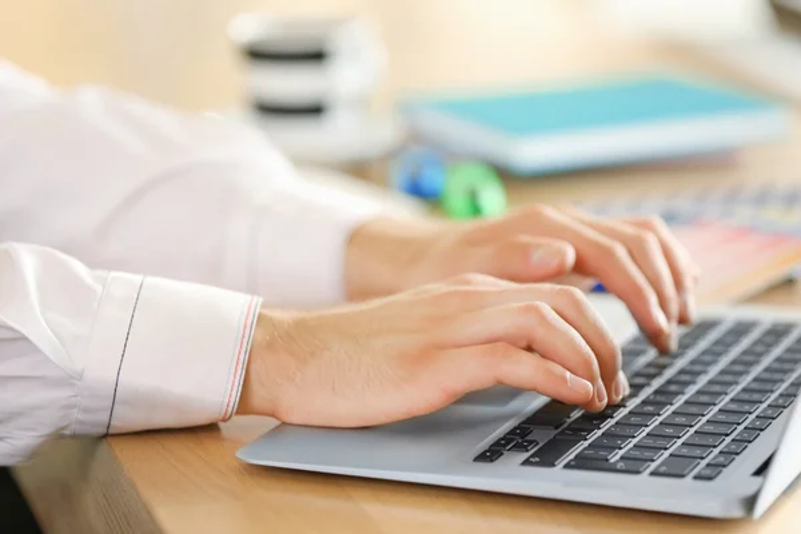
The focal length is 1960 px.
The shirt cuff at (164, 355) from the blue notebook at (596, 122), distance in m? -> 0.545
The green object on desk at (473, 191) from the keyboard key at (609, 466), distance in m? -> 0.458
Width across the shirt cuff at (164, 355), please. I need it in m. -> 0.072
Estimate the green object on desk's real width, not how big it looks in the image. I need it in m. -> 0.033
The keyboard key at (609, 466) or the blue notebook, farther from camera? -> blue notebook
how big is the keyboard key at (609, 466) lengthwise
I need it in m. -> 0.030
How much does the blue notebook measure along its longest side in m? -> 0.249
